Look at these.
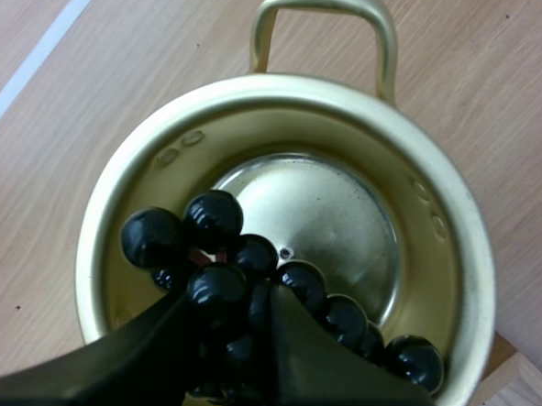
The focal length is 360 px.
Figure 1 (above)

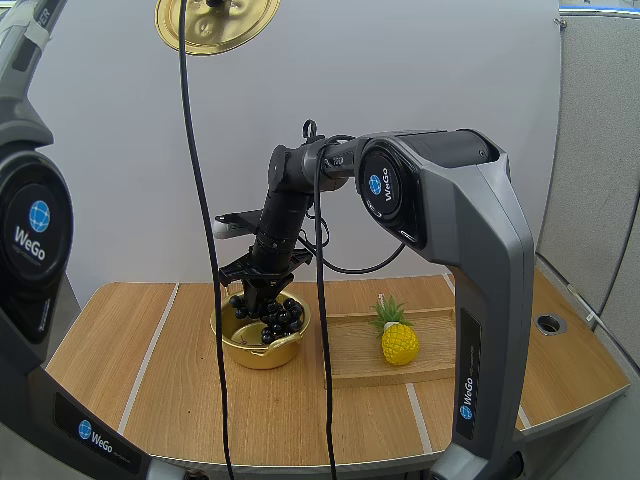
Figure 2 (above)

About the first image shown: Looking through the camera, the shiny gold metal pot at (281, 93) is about 13.2 cm away.
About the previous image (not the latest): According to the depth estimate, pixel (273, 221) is 20.2 cm from the camera.
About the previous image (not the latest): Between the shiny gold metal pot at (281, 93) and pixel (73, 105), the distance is 16.9 cm.
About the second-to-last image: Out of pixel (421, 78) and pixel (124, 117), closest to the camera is pixel (421, 78).
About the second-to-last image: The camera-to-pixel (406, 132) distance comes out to 12.1 cm.
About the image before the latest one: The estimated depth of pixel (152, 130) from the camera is 14.4 cm.
